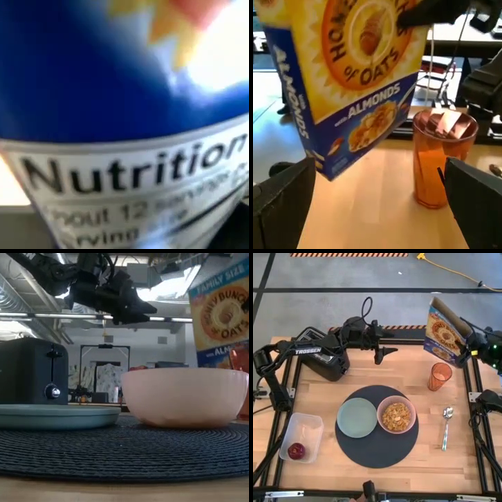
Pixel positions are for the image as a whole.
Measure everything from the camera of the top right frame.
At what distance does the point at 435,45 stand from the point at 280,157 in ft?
4.760

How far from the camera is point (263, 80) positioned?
3.045 m

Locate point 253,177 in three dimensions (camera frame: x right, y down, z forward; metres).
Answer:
(-0.898, 0.383, 1.528)

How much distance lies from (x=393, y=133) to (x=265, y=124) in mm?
1961

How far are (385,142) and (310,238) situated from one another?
0.893 feet

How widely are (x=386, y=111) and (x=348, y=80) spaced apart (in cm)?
12.2

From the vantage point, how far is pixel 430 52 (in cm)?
79.5

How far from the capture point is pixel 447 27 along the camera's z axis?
2.939 feet

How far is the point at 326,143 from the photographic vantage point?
0.887 ft

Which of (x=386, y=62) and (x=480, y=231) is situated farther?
(x=386, y=62)

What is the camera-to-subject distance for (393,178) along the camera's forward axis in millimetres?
442

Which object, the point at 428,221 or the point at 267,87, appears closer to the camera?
the point at 428,221

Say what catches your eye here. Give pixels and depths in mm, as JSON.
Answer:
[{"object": "box", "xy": [348, 76], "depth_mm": 255}]

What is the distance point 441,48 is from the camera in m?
0.789

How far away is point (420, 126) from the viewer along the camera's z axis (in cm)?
37.4

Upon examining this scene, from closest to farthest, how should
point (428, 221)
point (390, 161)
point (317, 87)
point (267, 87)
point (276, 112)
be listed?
point (317, 87), point (428, 221), point (390, 161), point (276, 112), point (267, 87)

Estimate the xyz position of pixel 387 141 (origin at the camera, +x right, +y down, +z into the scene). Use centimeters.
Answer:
(2.2, 4.0, 54.0)

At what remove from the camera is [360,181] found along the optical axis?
17.04 inches
